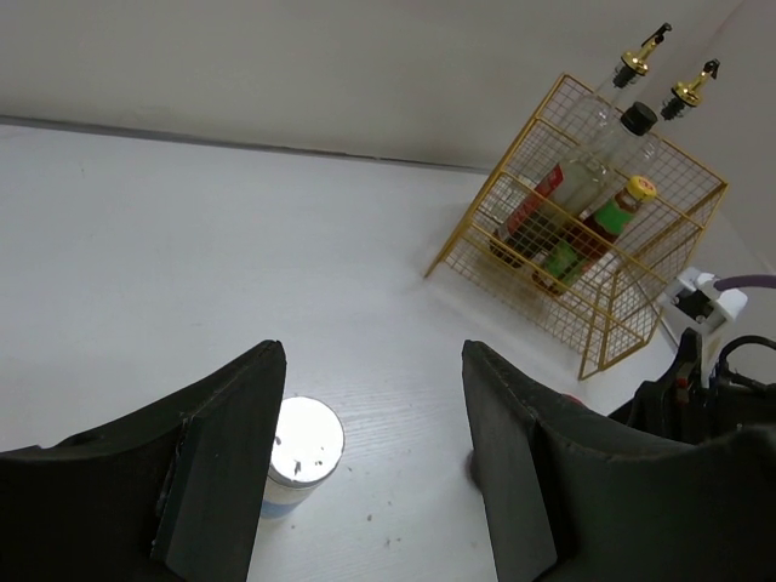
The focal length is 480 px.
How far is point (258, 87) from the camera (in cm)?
60.6
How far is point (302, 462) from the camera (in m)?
0.289
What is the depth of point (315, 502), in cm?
42.0
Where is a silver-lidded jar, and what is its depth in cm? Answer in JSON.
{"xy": [308, 448], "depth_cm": 29.6}
